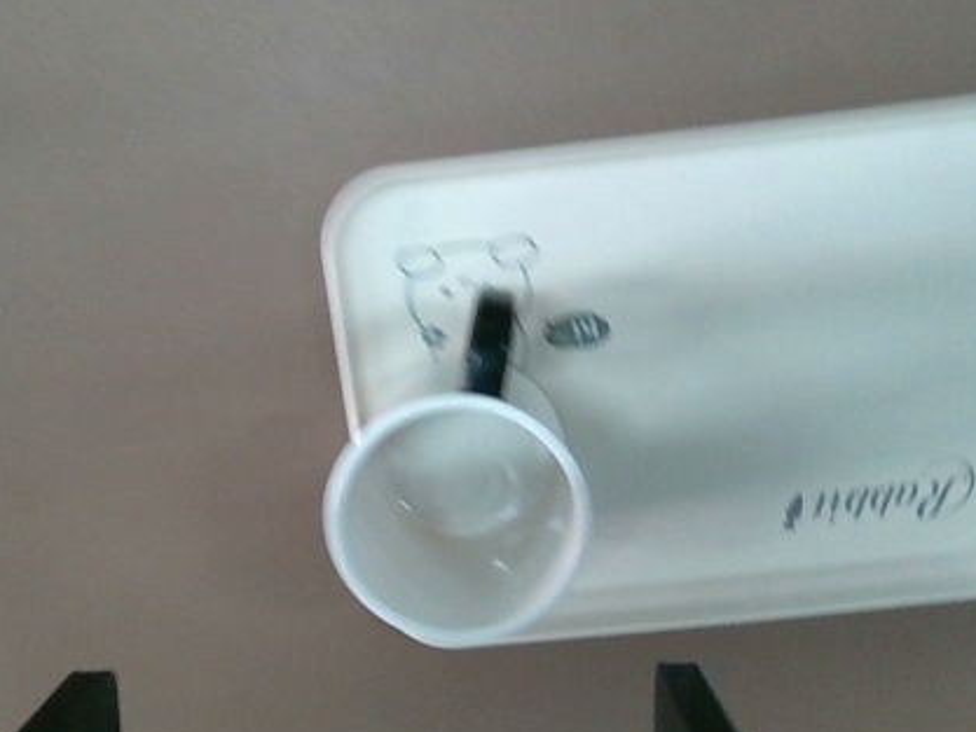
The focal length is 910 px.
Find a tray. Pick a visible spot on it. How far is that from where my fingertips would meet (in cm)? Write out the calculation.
Where the fingertips would meet: pixel (392, 687), depth ≈ 16.4 cm
Tray: pixel (818, 358), depth ≈ 39.6 cm
Forward = object depth - fingertip depth = 39.6 - 16.4 = 23.2 cm
Right of the fingertips ≈ 17.1 cm
Down from the fingertips ≈ -5.6 cm
Distance = √(forward² + right² + down²) = √(23.2² + 17.1² + (-5.6)²) = 29.4 cm
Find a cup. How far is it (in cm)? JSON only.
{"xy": [457, 518], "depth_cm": 41.5}
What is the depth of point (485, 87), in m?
0.377
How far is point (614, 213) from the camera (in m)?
0.385
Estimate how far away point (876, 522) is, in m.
0.411
